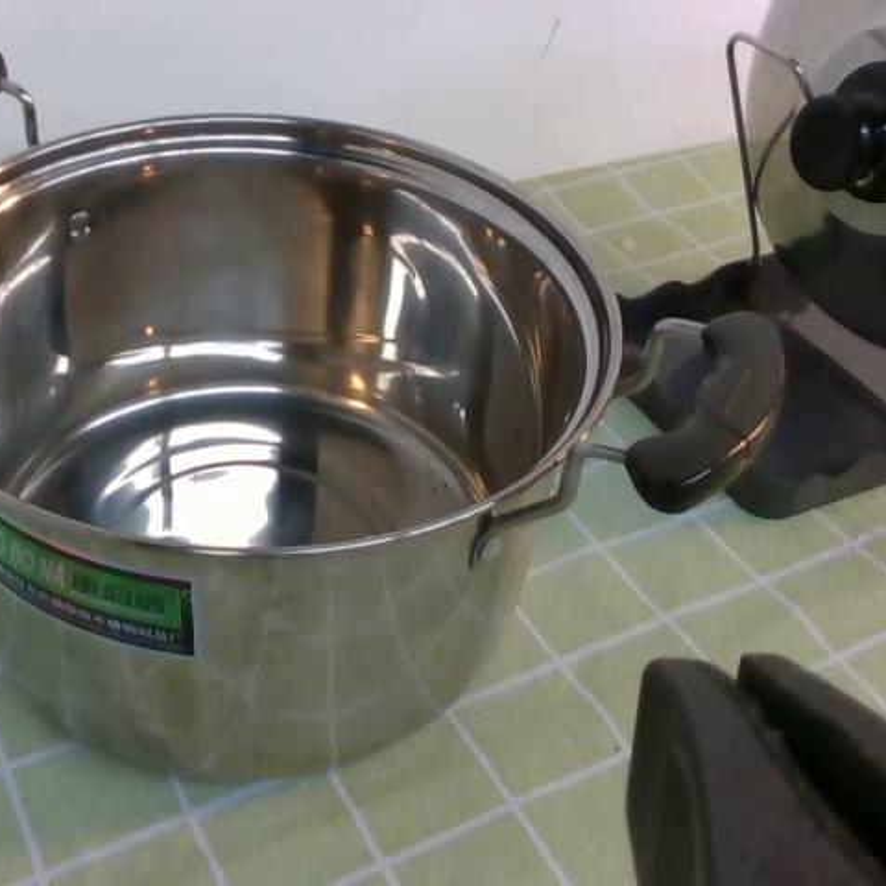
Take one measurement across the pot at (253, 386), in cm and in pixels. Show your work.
Actual size ≈ 25.2 cm
Opposite edges: (192, 774), (327, 121)
Size in pixels = √((327 − 192)² + (774 − 121)²) = 667 px
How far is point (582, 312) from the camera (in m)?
0.365
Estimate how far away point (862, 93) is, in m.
0.440
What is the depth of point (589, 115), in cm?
65.8
